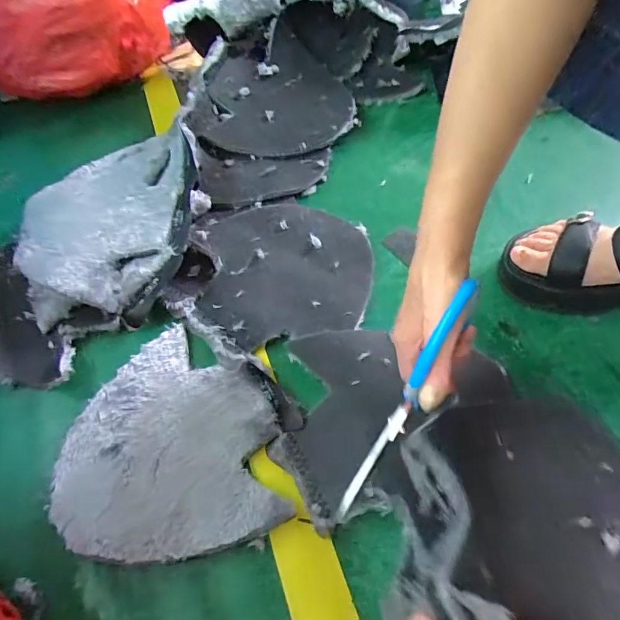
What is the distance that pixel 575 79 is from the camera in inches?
13.52

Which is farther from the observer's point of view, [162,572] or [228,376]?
[228,376]

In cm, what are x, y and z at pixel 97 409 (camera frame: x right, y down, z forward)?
(-20.6, 9.6, 43.3)

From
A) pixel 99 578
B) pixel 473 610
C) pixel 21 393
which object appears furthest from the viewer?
pixel 21 393

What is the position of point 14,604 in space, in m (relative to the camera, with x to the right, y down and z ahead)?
(-0.228, 0.227, 0.345)

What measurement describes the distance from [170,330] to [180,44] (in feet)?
1.82

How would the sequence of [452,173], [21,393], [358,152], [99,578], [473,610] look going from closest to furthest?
1. [473,610]
2. [452,173]
3. [99,578]
4. [21,393]
5. [358,152]

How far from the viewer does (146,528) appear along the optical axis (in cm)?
37.2

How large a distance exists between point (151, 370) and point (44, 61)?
20.49 inches

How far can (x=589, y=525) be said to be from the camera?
32.5cm

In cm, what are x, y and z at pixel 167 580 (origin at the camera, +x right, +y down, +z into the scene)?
(-11.6, 22.1, 36.5)

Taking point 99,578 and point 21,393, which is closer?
point 99,578

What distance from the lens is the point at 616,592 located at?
304 mm

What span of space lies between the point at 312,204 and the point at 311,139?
0.12 m

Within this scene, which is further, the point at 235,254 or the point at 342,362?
the point at 235,254

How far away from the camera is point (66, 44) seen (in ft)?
2.13

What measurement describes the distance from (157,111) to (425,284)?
0.65 metres

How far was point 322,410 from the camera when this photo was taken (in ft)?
1.37

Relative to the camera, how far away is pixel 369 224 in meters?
0.55

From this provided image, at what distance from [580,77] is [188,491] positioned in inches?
18.07

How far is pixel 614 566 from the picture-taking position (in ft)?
1.02

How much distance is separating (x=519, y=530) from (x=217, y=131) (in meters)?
0.56

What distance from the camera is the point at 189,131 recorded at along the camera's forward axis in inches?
21.59
